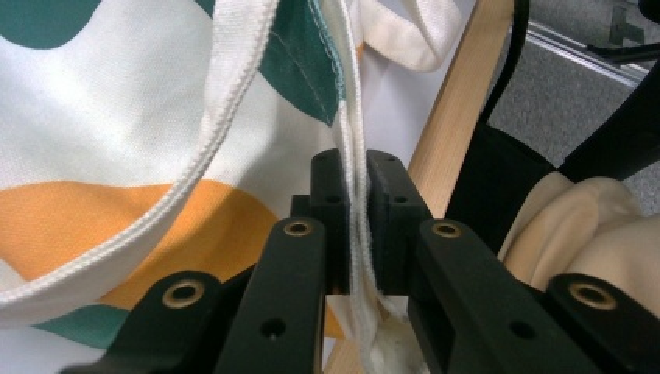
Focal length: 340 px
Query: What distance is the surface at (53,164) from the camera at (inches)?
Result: 5.5 inches
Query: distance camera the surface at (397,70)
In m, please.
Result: 0.214 metres
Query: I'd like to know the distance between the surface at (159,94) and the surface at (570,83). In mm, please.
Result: 1232 millimetres
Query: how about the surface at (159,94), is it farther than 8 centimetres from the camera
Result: yes
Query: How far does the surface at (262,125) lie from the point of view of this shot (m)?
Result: 0.168 metres
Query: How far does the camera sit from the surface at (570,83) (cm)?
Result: 103.7 centimetres
